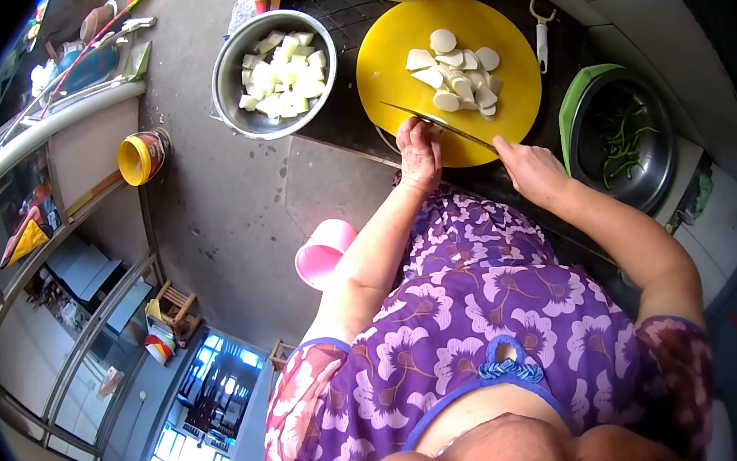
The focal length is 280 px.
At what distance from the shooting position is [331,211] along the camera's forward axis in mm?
1480

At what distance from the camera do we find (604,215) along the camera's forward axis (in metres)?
0.25

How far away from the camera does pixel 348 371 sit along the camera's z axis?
7.85 inches

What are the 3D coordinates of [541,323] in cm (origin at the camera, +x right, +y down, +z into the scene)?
(13.8, 7.3, 18.4)

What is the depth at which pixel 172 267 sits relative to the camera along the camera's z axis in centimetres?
218.4

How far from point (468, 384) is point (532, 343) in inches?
2.40

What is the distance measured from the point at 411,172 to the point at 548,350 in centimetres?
36.1

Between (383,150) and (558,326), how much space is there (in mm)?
438

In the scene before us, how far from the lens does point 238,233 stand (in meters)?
1.75

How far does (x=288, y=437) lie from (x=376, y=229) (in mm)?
318

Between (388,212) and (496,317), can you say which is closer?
(496,317)

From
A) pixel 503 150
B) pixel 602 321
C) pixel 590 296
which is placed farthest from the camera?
pixel 503 150

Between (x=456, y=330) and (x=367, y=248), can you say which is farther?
(x=367, y=248)

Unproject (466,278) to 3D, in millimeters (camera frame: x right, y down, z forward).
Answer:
(90, 43, 242)

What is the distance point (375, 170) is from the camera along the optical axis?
1260 mm

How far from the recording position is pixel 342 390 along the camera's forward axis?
19.1 centimetres

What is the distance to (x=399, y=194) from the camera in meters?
0.46

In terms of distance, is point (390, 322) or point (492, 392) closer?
point (492, 392)

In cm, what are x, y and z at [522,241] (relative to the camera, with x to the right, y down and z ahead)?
(20.9, 1.2, 33.9)

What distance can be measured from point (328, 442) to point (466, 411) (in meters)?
0.11

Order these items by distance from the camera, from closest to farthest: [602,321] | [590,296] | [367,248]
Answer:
[602,321], [590,296], [367,248]

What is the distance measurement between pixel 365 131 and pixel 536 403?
0.50 metres

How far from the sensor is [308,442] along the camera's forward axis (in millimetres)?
161
